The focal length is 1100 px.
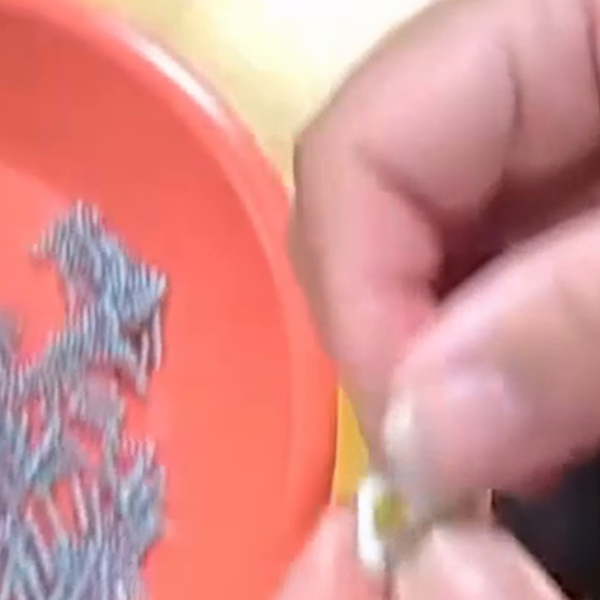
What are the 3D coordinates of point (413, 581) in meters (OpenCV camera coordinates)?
(0.013, 0.032, 0.129)

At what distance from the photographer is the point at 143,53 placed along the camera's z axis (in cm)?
24.4

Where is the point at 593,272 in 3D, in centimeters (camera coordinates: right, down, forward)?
(3.3, -0.3, 12.4)

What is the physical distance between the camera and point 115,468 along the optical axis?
9.36 inches

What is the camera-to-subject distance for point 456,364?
4.92 inches

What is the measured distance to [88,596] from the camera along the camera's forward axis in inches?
9.11

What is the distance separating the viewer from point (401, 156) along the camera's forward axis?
0.13 m

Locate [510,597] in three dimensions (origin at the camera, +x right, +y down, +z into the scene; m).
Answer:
(0.024, 0.034, 0.127)

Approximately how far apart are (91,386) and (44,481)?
2.2 centimetres

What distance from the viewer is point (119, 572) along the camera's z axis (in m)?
0.23

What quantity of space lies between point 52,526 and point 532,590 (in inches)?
5.24

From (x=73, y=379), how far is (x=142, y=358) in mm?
16

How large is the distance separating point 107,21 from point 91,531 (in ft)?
0.36

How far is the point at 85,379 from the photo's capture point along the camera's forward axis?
244 mm

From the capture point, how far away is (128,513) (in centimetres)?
23.5

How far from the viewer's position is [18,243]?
0.26 metres
